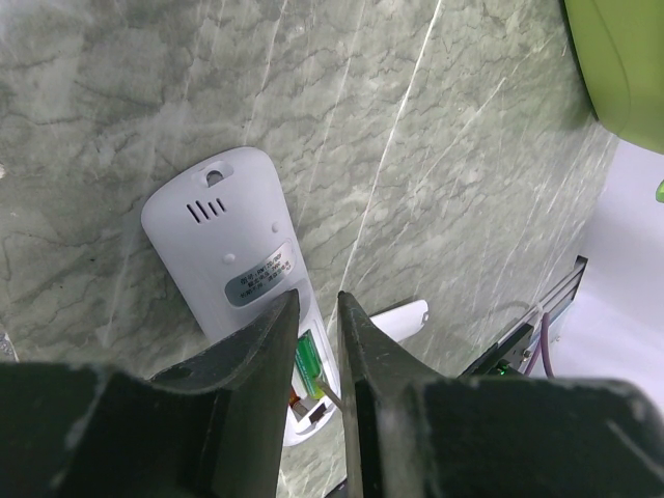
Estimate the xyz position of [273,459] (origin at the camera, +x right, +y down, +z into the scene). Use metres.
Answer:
(-0.012, 0.045, 0.087)

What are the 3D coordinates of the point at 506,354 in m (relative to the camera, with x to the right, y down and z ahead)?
(0.191, 0.111, 0.438)

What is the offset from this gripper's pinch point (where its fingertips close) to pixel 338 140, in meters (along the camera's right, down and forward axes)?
(0.009, -0.062, 0.014)

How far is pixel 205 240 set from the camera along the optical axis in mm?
125

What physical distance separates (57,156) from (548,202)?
392 mm

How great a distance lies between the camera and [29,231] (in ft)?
0.332

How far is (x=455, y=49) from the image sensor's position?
193 millimetres

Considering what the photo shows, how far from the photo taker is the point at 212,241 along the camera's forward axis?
0.126 m

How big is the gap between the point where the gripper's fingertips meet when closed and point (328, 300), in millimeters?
50

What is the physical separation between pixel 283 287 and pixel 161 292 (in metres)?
0.041

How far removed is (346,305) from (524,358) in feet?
1.484

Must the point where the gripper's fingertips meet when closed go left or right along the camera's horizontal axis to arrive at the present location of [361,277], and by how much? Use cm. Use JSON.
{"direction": "right", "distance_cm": 2.2}

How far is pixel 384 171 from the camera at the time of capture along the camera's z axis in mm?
191

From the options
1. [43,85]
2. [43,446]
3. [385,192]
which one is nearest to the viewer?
[43,446]

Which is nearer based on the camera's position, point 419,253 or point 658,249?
point 419,253

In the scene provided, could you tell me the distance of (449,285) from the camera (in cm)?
29.1

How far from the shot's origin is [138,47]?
10.3 cm

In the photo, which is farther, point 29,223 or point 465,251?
point 465,251

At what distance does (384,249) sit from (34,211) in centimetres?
15.4

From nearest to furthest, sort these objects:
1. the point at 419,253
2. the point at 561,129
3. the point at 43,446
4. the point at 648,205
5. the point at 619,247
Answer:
the point at 43,446 → the point at 419,253 → the point at 561,129 → the point at 648,205 → the point at 619,247

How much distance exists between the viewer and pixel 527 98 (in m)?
0.267

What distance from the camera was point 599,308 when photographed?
0.611 meters

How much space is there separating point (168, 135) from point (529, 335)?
1.584 feet

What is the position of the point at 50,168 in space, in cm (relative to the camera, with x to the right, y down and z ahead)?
(-6.9, -2.1, 9.9)

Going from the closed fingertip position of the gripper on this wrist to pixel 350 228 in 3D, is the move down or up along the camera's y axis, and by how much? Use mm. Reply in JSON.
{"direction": "up", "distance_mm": 28}

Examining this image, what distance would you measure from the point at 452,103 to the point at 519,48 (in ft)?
0.224
